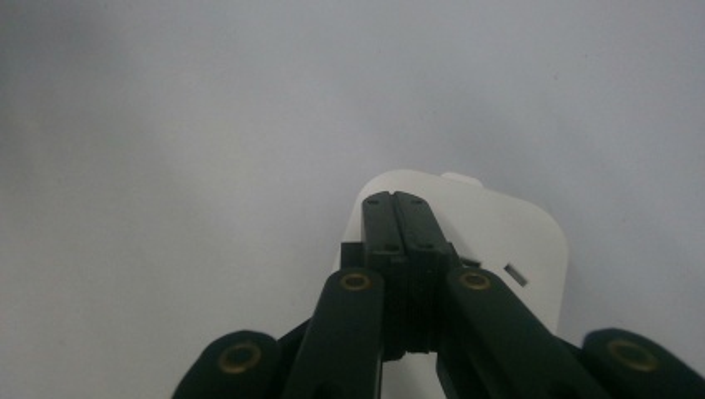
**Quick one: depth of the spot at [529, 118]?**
In this image, the depth of the spot at [529, 118] is roughly 15.7 cm.

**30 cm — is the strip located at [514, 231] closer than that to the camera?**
Yep.

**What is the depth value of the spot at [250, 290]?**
The range from the camera to the spot at [250, 290] is 14.3 cm.

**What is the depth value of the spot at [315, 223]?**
The camera is separated from the spot at [315, 223] by 14.9 cm.

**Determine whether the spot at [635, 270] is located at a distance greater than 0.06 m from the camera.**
Yep.

